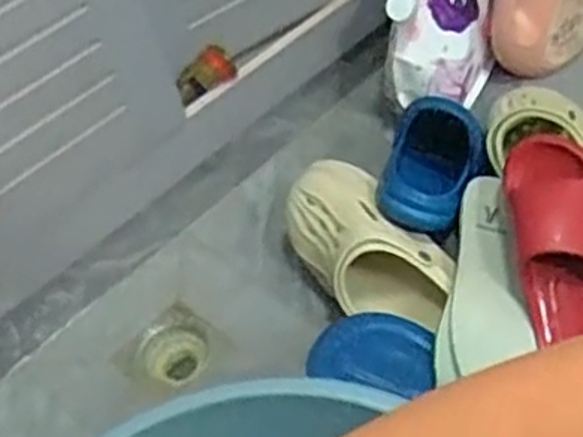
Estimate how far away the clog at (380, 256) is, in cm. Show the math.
Opposite edges: (294, 181), (437, 330)
True size ≈ 21.5 cm
Size in pixels = √((437 - 294)² + (330 - 181)²) = 207 px
Focal length ≈ 900 px
Depth = focal length × true size / size in pixels = 900 × 21.5 / 207 = 93.5 cm
